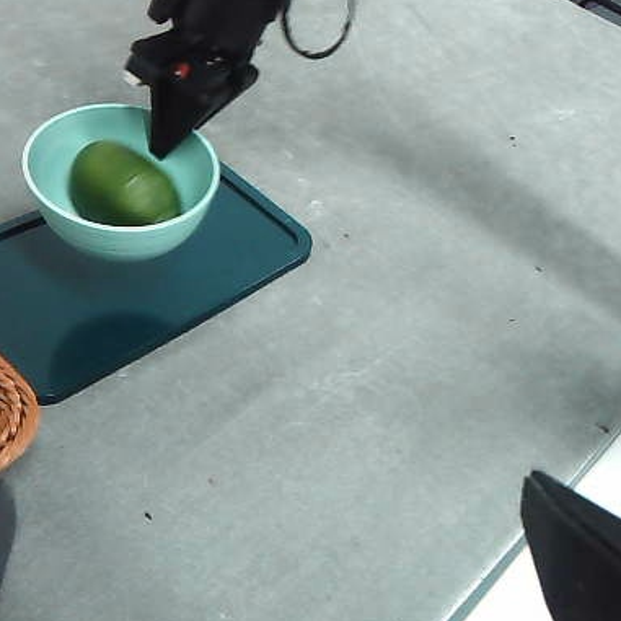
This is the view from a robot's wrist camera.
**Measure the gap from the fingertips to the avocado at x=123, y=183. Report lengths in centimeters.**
41.5 cm.

